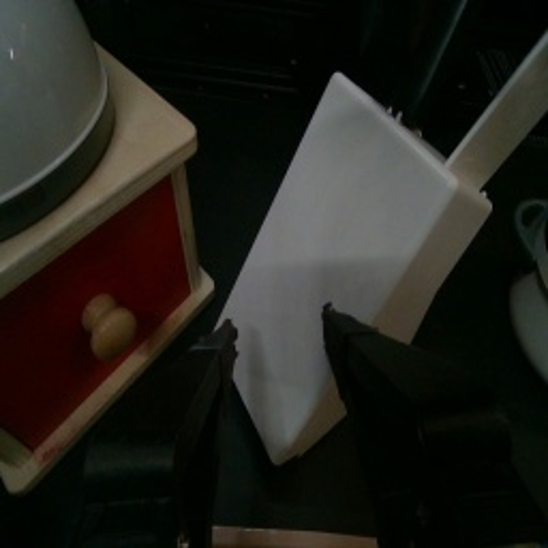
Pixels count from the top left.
| the surface at (519, 183)/the surface at (67, 337) farther from lens | surface at (519, 183) |
| distance from camera to the surface at (172, 208) (millimeters) | 202 |
| spatial distance the surface at (172, 208) to the surface at (529, 335) (millimeters) | 246 |
| the surface at (264, 170) depth (millimeters) | 328 |
| depth of the surface at (529, 335) (millimeters) | 228 |
| farthest of the surface at (63, 210) and the surface at (245, 174) | surface at (245, 174) |
| dist the surface at (245, 174) to the surface at (519, 183) (millimeters) | 276 |
| the surface at (63, 210) → the surface at (264, 170) length (millimeters) | 207 |
